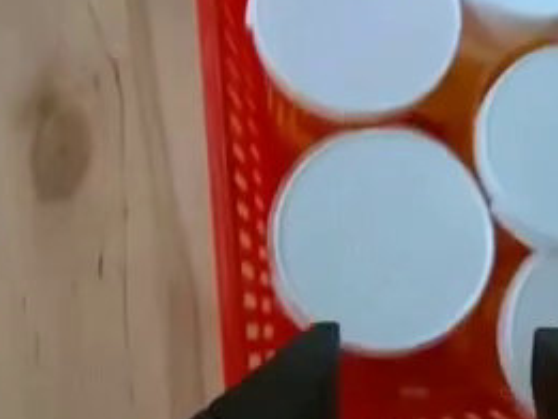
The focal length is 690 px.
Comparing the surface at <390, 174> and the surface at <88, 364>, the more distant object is the surface at <88, 364>.
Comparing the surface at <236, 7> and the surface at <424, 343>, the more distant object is the surface at <236, 7>.
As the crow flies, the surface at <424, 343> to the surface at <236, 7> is 86mm.
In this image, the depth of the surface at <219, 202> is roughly 153mm.
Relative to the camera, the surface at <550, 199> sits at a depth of 136mm.
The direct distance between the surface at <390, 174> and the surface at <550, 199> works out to 33mm.
